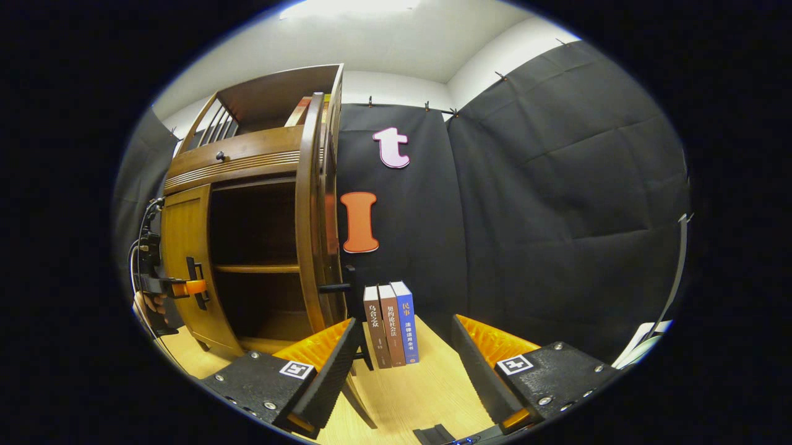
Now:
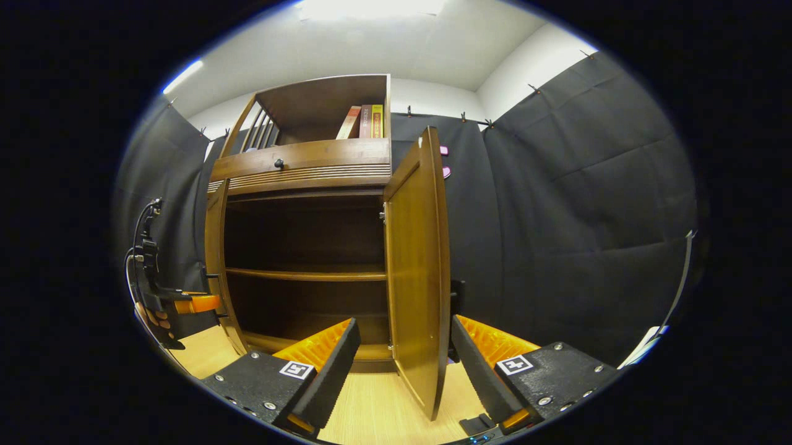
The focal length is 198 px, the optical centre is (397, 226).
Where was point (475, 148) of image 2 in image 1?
[437, 137]
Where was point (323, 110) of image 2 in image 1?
[280, 102]
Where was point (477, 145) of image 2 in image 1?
[440, 133]
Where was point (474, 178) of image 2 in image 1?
[434, 167]
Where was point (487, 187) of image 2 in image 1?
[448, 176]
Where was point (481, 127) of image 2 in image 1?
[446, 116]
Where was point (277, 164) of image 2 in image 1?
[218, 156]
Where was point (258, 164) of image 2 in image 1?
[205, 158]
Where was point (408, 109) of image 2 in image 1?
[369, 99]
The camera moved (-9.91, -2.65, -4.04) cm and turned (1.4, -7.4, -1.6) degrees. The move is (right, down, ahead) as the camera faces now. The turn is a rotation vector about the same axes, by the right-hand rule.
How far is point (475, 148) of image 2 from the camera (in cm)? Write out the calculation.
In image 1: (437, 137)
Lens distortion: too large to triangulate
Depth by eye ≈ 115.2 cm
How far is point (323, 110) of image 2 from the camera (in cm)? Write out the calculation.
In image 1: (280, 102)
Lens distortion: too large to triangulate
Depth by eye ≈ 77.2 cm
